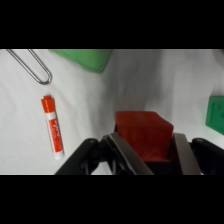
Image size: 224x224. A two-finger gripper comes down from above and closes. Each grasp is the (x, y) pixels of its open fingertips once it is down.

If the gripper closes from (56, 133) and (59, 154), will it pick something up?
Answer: No

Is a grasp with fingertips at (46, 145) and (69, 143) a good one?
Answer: Yes

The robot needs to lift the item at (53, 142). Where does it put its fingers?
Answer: [[45, 128], [65, 128]]

